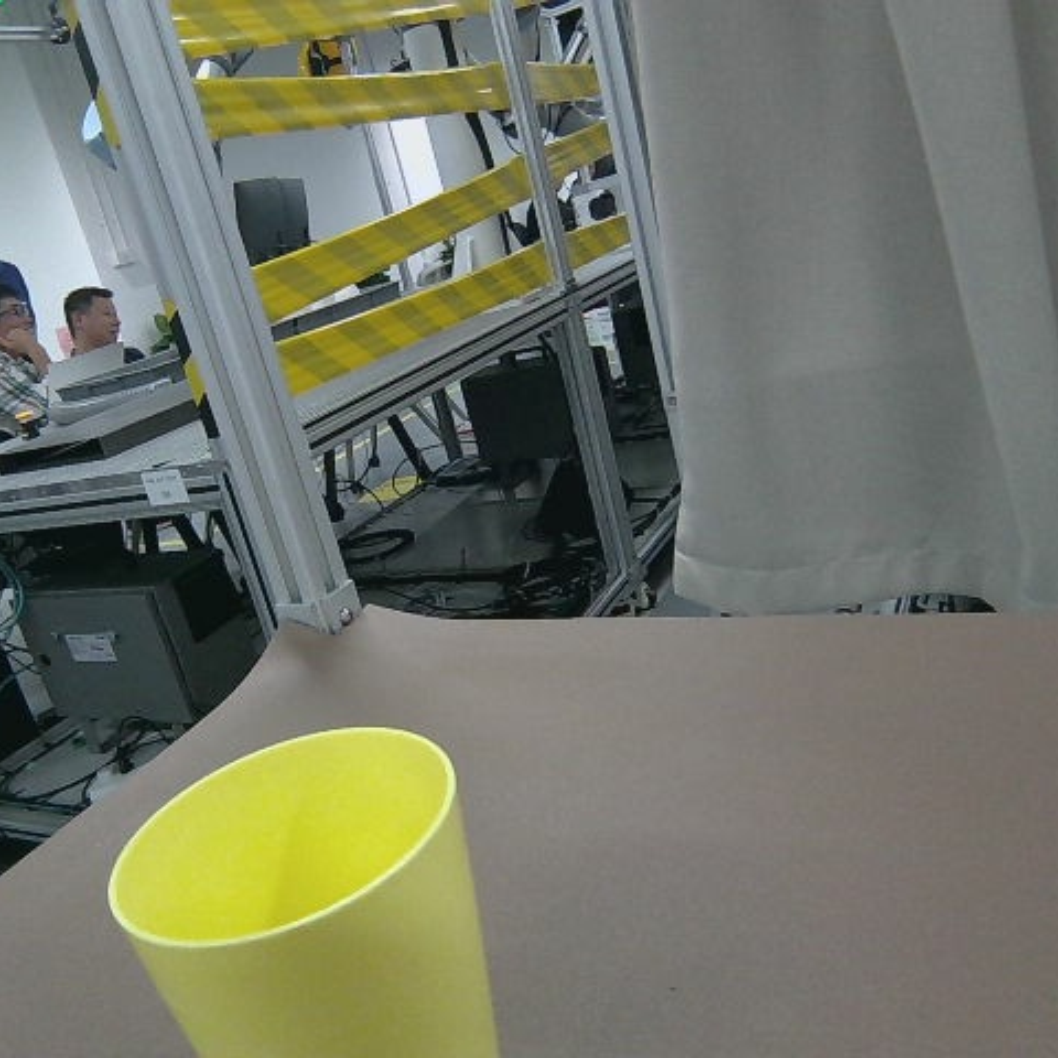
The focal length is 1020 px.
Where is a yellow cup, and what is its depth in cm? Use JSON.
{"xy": [230, 898], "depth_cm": 25.4}
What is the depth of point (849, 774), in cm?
33.4
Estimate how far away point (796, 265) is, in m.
0.960
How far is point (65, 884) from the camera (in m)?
0.395
